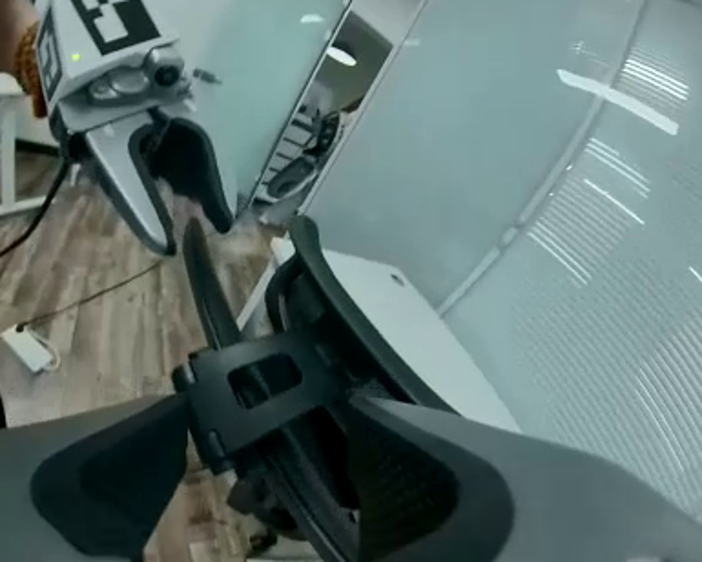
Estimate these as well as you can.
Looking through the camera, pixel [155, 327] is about 1.23 meters away.
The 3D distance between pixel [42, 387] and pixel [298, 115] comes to 3.02 meters.
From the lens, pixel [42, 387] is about 0.64 meters away.
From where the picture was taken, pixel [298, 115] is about 2.57 meters away.
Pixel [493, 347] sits 1.03 meters from the camera.
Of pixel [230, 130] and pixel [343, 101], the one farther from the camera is pixel [343, 101].
